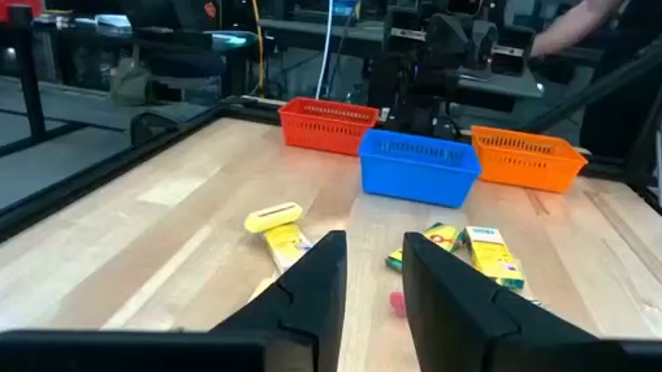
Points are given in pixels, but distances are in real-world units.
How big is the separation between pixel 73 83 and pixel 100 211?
4.488 metres

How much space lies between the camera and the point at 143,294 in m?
0.340

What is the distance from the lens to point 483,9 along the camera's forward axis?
21.17 inches

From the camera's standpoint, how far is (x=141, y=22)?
2203 mm

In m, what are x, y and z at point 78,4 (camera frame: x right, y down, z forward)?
(-2.338, -1.680, 3.829)

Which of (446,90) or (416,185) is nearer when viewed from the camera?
(416,185)

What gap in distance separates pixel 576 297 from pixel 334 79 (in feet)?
2.976

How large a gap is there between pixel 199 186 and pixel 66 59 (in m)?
4.402

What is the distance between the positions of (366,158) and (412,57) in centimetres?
15.0

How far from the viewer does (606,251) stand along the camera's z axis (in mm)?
485

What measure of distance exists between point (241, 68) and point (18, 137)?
1.753 meters

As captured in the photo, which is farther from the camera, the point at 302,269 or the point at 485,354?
the point at 302,269

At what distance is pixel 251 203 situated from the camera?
0.499m

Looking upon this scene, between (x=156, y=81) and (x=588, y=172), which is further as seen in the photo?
(x=156, y=81)

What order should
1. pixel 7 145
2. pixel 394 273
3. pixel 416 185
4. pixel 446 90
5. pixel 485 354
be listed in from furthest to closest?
pixel 7 145 > pixel 446 90 > pixel 416 185 > pixel 394 273 > pixel 485 354

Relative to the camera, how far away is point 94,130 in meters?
3.116

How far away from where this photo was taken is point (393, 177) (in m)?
0.534

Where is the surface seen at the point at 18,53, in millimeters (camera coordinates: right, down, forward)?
(-1878, -794, 2493)

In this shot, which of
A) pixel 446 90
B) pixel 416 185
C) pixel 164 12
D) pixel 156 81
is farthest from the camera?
pixel 156 81

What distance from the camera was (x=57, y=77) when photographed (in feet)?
13.586

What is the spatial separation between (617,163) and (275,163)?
1.947 ft

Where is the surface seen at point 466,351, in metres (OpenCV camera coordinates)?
(0.021, 0.026, 0.066)

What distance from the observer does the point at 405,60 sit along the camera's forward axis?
555 mm
